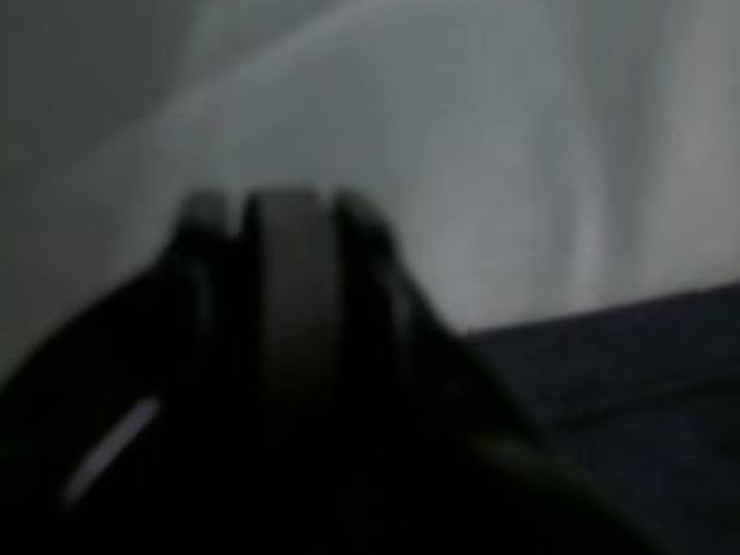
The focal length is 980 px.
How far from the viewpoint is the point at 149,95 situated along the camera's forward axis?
0.229 metres

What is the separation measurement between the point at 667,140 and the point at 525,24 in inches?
1.98

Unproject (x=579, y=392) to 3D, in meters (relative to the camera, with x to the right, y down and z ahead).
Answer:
(0.050, 0.028, 0.242)

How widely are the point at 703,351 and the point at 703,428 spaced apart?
0.020 metres

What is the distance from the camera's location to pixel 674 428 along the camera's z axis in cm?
24.8

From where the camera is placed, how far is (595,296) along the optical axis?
253 mm

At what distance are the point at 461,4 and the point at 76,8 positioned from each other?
10.4 cm

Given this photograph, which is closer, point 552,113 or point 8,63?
point 8,63

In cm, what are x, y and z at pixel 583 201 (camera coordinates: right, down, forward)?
(5.4, -1.9, 26.3)

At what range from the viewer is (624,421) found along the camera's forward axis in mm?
244

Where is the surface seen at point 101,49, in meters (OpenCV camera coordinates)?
(-0.065, -0.055, 0.230)

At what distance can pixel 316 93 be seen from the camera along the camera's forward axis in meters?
0.246

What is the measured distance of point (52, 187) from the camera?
0.213 meters

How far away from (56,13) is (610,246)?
15.0 cm

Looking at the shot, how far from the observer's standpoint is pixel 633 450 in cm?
24.2

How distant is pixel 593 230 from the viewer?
261 millimetres

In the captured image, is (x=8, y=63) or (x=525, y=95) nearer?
(x=8, y=63)

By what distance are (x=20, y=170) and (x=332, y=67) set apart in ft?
0.275

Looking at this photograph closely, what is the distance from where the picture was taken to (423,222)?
0.799ft

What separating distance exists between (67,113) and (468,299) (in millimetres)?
105
